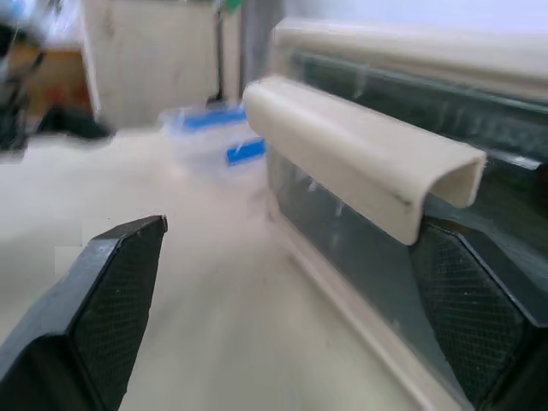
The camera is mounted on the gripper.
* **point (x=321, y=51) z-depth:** 7.8in.
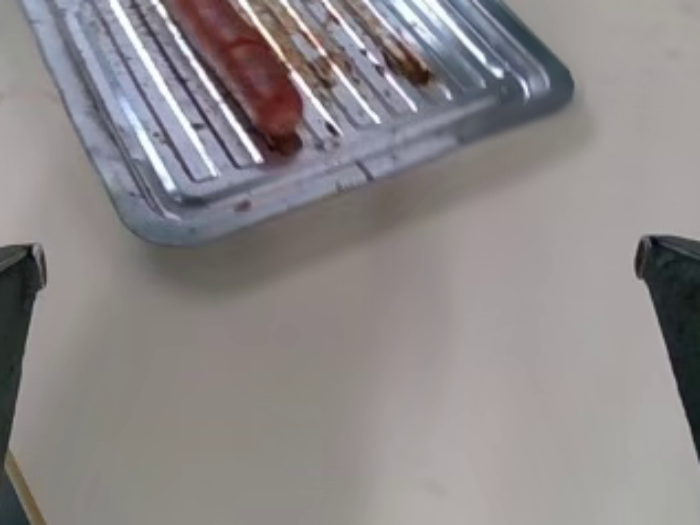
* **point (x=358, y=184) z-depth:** 9.6in.
